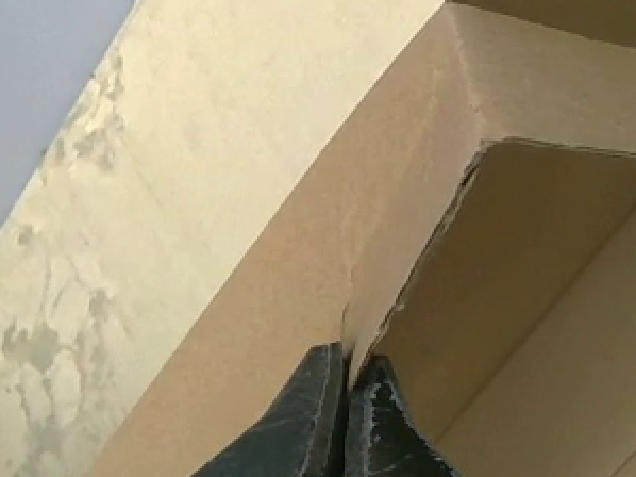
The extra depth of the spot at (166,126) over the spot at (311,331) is 13 in.
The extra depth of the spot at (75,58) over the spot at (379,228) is 15 in.
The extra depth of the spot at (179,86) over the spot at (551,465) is 6 in.
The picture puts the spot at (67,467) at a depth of 18 in.
